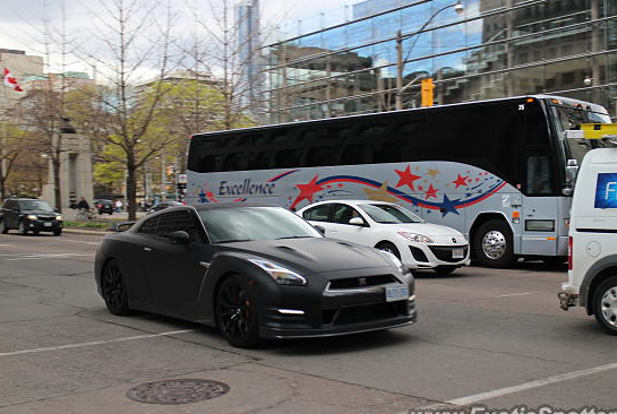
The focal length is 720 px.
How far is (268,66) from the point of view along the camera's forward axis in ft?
159

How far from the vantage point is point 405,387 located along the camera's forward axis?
5629 millimetres

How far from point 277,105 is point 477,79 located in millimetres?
16174

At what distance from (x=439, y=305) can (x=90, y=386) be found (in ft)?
18.1

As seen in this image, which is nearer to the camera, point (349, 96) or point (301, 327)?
point (301, 327)

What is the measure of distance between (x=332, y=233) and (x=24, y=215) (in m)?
24.7

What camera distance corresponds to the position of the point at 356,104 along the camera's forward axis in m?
46.4

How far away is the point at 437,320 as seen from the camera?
8.78 meters

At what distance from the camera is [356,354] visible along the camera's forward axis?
6885 mm

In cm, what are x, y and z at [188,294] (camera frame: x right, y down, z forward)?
(-134, 98, 804)

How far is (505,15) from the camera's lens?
36.2 meters

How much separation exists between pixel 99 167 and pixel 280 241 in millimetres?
73413

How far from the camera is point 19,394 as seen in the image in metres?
5.75

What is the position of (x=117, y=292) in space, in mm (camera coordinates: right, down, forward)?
(-2549, 1139, 9579)

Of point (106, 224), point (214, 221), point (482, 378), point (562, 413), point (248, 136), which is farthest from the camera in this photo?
point (106, 224)

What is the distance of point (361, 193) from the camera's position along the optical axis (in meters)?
19.9

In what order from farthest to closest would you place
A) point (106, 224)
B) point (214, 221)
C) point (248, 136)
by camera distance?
point (106, 224) → point (248, 136) → point (214, 221)

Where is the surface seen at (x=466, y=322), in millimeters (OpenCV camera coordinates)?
(1908, 1397, 8583)

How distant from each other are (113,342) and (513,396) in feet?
14.6

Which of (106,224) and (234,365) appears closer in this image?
(234,365)

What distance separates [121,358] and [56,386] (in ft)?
3.52

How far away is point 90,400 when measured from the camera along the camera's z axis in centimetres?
549

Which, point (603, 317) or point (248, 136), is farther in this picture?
point (248, 136)
